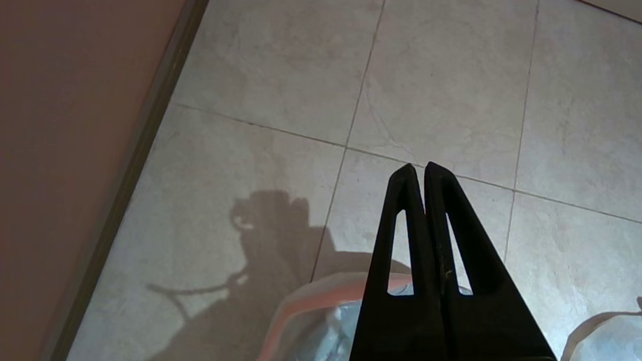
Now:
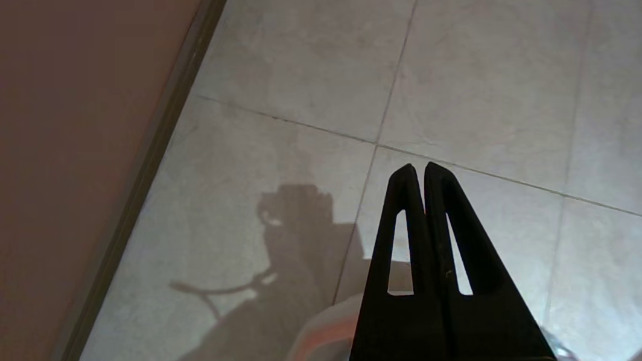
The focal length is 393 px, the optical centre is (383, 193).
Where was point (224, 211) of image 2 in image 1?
[205, 211]
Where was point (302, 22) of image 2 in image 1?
[275, 35]
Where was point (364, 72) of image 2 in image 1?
[333, 81]
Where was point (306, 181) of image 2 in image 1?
[281, 182]
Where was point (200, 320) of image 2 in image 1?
[185, 310]
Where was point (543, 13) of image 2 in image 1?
[494, 28]
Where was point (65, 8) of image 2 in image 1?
[61, 29]
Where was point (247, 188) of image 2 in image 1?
[226, 189]
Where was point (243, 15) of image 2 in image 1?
[219, 29]
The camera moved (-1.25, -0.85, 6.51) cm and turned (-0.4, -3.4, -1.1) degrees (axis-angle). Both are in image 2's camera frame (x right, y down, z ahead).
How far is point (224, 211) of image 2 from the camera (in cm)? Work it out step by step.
Same point in image 1: (205, 211)
Lens distortion: small
Corrected for the turn = (205, 211) rotated by (0.4, 3.4, 1.1) degrees = (232, 205)
Shift in x = 232 - 224 = 8 px, too small to triangulate
Depth ≈ 59.5 cm
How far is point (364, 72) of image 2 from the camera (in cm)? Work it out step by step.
Same point in image 1: (333, 81)
Lens distortion: small
Corrected for the turn = (333, 81) rotated by (0.4, 3.4, 1.1) degrees = (359, 78)
Shift in y = 78 - 72 = 6 px, too small to triangulate
Depth ≈ 66.6 cm
